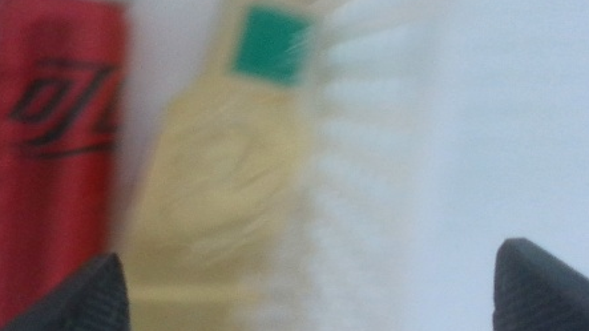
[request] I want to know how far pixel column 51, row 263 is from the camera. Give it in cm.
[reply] 22.5
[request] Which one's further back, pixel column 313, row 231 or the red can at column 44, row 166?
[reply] pixel column 313, row 231
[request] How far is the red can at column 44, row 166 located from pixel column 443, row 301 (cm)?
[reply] 19.8
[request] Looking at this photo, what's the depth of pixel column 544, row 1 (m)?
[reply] 0.293
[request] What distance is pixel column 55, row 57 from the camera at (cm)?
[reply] 21.5
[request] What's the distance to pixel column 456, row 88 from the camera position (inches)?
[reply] 11.6
